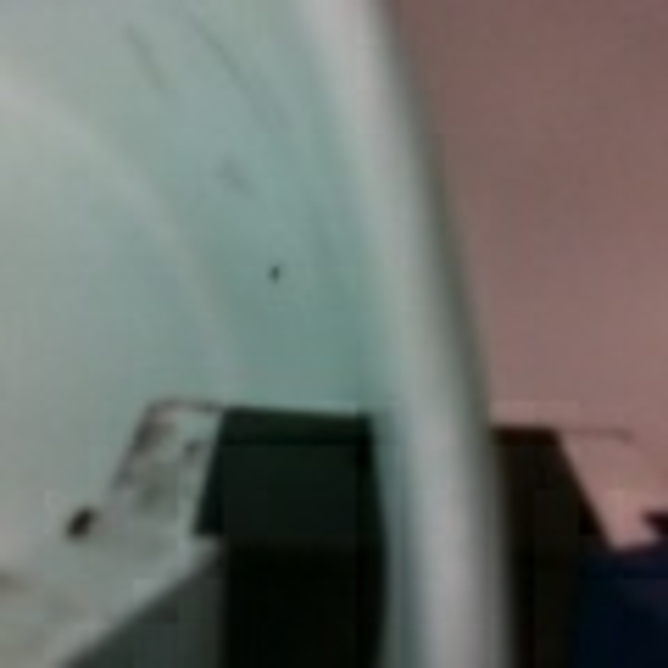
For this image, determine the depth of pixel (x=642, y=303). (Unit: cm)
17.5 centimetres
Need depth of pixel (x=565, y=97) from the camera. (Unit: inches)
6.6 inches
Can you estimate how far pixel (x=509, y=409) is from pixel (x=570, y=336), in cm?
2.3 centimetres
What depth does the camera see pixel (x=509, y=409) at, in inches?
6.6 inches
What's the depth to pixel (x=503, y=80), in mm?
168 millimetres
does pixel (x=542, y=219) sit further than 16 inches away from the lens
no
